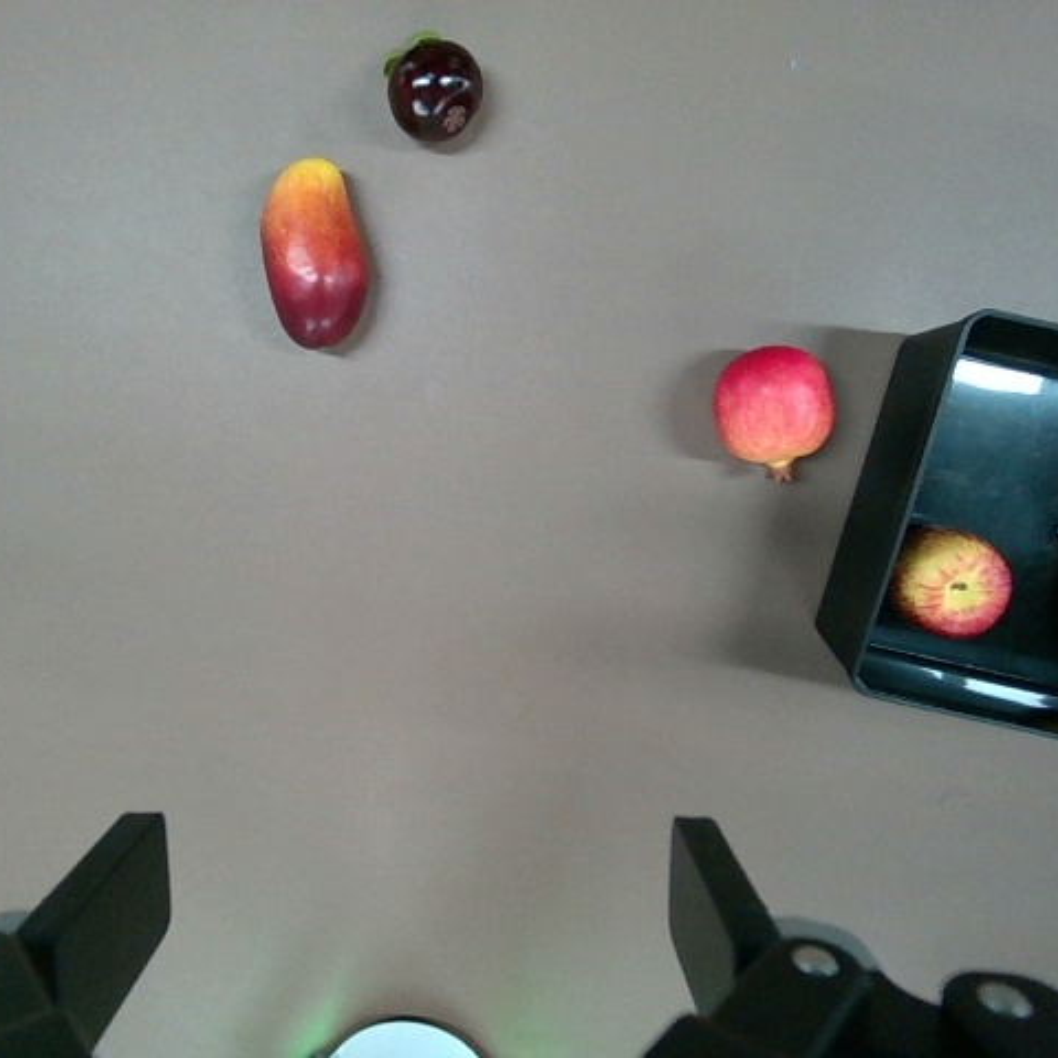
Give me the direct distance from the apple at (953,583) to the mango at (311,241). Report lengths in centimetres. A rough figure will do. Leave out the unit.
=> 47
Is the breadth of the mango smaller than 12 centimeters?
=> yes
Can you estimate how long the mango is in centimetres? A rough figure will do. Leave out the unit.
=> 12
